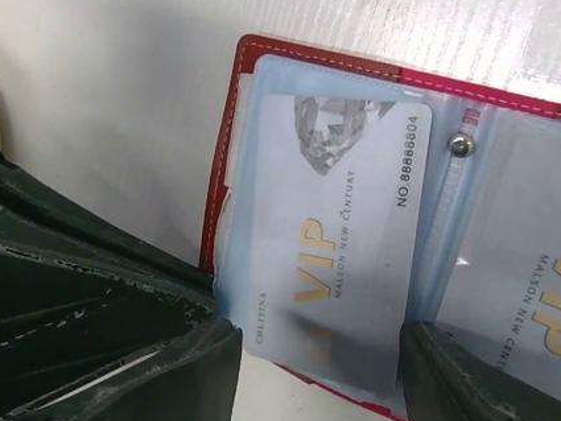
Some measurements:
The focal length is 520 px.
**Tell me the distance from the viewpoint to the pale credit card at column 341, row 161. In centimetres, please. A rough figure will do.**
15 cm.

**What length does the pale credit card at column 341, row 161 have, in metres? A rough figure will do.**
My estimate is 0.09 m.

